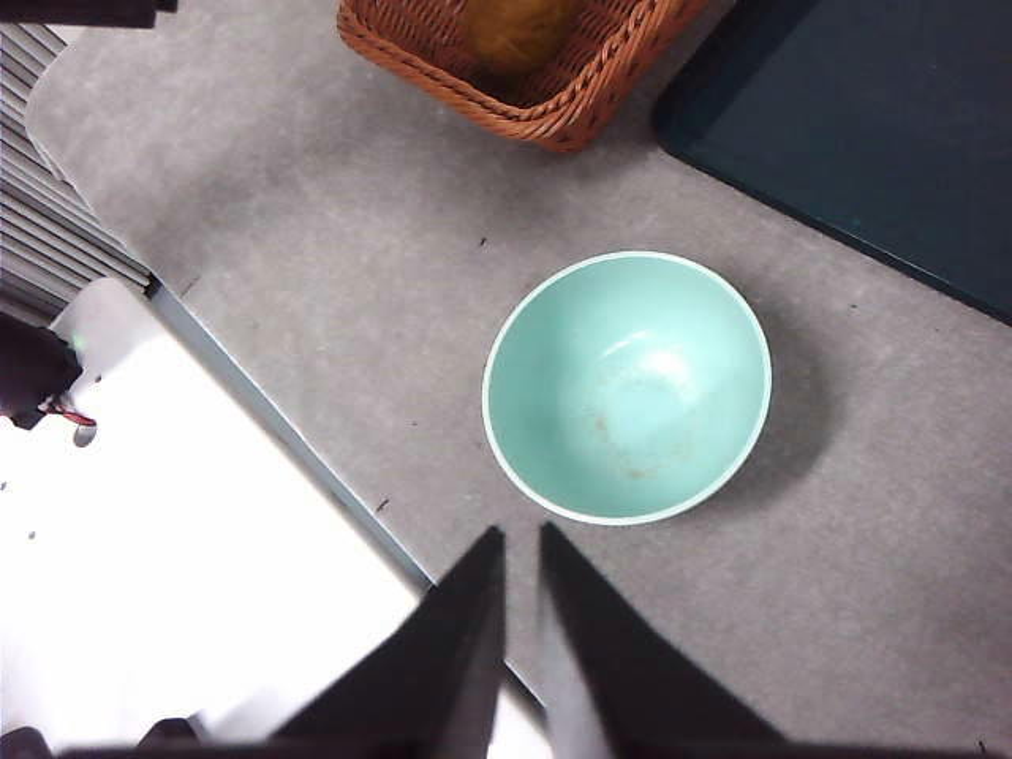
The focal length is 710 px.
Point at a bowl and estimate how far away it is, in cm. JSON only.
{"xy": [626, 386], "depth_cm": 34.8}
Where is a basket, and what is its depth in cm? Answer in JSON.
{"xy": [557, 109], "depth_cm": 34.7}
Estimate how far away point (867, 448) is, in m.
0.304
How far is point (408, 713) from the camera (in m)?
0.070
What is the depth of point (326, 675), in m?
0.349
